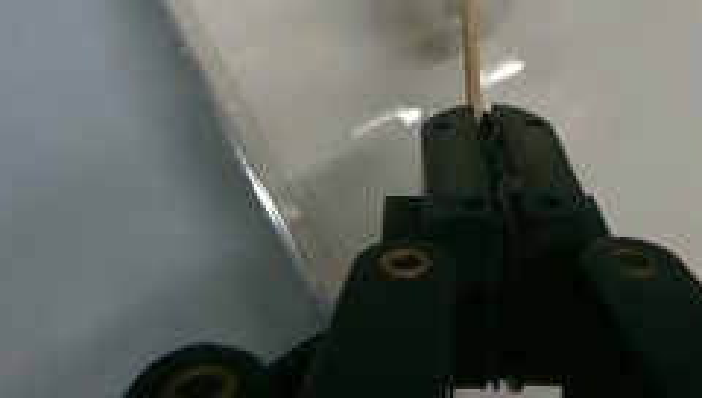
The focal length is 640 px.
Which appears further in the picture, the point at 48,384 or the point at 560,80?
the point at 560,80

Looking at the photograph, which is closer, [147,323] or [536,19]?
[147,323]

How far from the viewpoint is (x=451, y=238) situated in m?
0.078

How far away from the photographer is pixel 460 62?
149 mm

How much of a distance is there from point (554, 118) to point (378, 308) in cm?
9.7

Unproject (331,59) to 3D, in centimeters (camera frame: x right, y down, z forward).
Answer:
(-0.4, -3.2, 14.7)

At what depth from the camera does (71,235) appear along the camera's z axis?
0.130 m

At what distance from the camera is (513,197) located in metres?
0.080

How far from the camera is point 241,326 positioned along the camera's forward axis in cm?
12.6

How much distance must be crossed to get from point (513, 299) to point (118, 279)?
81 millimetres

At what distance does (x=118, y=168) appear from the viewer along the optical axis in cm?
13.6

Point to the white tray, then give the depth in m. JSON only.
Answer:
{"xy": [241, 83], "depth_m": 0.143}

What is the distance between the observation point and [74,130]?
139mm

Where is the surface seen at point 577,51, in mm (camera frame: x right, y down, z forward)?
(57, -37, 153)

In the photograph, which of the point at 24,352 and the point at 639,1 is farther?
the point at 639,1

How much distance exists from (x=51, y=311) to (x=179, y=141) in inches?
1.57

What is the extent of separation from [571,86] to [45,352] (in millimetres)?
124

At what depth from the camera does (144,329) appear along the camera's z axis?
0.125 metres
